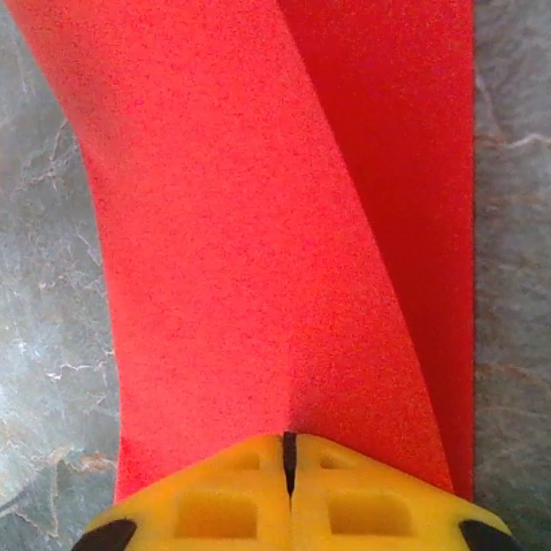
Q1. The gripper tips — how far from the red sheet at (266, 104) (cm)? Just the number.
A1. 6.1

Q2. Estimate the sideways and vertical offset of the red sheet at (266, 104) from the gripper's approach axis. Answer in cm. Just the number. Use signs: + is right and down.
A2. -0.5, -6.0

